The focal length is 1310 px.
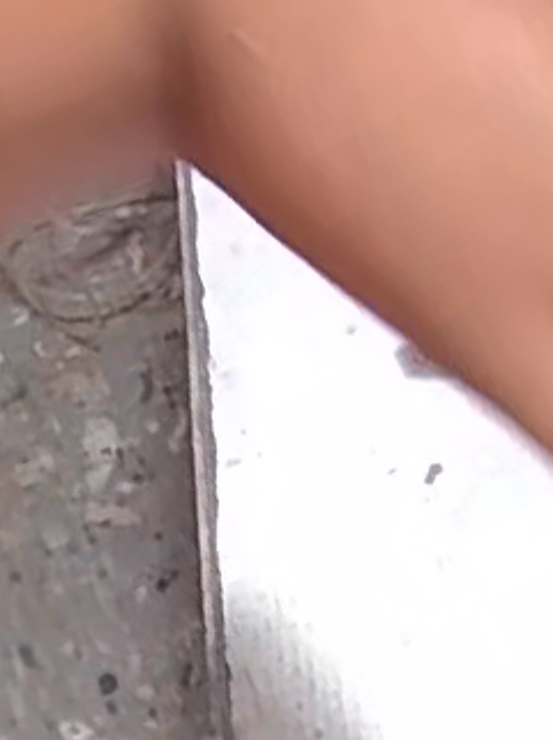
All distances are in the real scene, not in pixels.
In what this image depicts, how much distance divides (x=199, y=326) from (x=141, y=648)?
884mm

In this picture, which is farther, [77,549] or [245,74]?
[77,549]

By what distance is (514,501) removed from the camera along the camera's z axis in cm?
57.1

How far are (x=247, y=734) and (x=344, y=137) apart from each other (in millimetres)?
358

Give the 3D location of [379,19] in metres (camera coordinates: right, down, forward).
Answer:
(0.018, -0.062, 0.232)

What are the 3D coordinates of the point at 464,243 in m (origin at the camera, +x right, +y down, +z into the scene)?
(0.033, -0.022, 0.225)

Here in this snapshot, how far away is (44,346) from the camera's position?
1.64 m

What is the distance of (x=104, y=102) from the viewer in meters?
0.24

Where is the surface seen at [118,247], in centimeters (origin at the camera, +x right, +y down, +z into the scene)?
(-19.6, -15.3, 167.4)

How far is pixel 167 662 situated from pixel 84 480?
247mm

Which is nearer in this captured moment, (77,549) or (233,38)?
(233,38)

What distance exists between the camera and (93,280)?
1.65 m

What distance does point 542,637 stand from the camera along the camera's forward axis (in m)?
0.55

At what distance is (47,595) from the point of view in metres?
1.52

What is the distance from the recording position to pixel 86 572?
1.52m

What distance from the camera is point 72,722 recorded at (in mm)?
1423

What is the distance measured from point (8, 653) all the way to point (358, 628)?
103.5 cm

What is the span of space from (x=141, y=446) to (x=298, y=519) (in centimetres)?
102.0

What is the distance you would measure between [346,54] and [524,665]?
370 mm

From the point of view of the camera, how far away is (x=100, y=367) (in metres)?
1.61
